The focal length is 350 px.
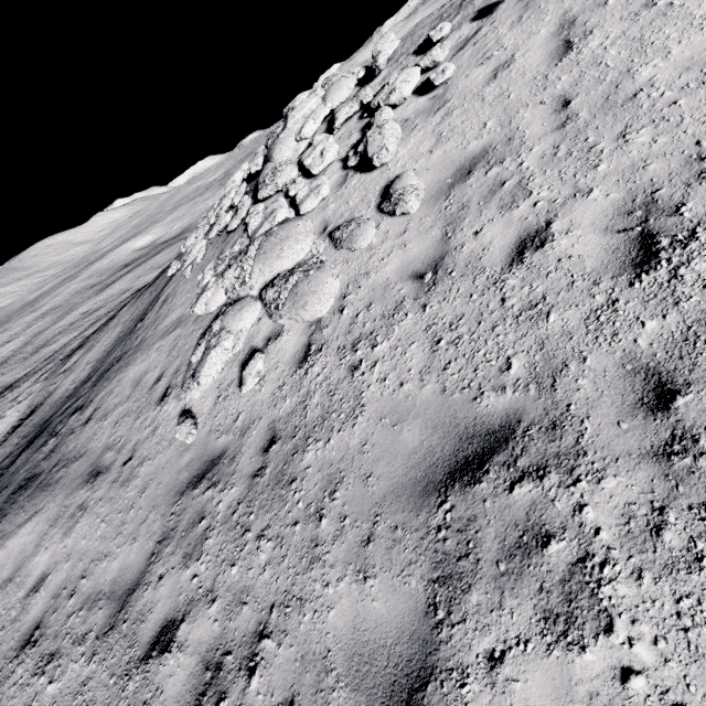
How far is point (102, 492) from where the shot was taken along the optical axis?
22.5 feet

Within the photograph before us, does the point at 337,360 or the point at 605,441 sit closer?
the point at 605,441

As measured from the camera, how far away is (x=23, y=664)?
16.4ft

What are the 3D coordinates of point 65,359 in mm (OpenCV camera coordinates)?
(-19499, 412, 23953)

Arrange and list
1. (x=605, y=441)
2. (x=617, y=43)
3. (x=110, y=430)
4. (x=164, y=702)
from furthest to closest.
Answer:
1. (x=110, y=430)
2. (x=617, y=43)
3. (x=164, y=702)
4. (x=605, y=441)

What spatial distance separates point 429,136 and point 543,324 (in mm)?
4693

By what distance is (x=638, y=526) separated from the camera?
220 cm

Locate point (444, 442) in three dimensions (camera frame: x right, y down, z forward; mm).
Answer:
(851, 841, 3303)

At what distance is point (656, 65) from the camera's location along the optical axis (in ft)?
13.5

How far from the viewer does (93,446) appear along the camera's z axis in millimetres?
8664

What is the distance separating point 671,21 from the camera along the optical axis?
14.2 feet

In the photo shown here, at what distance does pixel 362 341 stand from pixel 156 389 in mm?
5861

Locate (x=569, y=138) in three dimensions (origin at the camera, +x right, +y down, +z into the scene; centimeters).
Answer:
(267, -264, 435)

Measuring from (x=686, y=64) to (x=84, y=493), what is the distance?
11.5 m

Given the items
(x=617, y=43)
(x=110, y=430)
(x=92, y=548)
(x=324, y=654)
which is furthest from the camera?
(x=110, y=430)

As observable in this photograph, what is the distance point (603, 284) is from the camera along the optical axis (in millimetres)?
3219

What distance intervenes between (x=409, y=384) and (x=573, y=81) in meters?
4.78

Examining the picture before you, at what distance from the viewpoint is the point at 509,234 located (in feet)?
13.7

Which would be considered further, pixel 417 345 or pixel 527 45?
pixel 527 45

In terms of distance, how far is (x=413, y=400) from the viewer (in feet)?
12.5

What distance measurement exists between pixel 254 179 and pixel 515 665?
14.0 m

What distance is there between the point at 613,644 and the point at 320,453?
9.44 feet

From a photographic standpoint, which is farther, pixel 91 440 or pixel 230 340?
pixel 91 440
